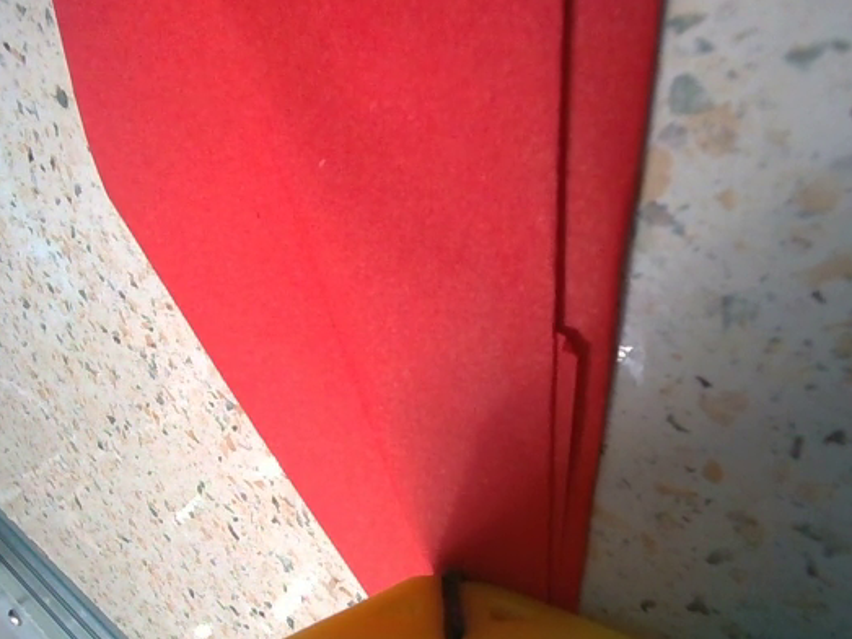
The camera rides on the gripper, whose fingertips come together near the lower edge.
To center the gripper on the metal rail at [64, 607], go left or right? Reply in plain English. -> left
what's the forward distance to the paper at [367, 222] from the fingertips along the gripper's pointing direction
Reply in plain English. -> The paper at [367, 222]: 0.2 inches.
In the camera's picture, would you move the gripper up or down to point at the paper at [367, 222]? Reply in plain English. -> Camera frame says up.
If the gripper moves 2 inches in the direction it points, is it still short of the metal rail at [64, 607], or not? -> yes
From the wrist camera, does the paper at [367, 222] show up left or right of the gripper? Reply in plain English. -> That's left.
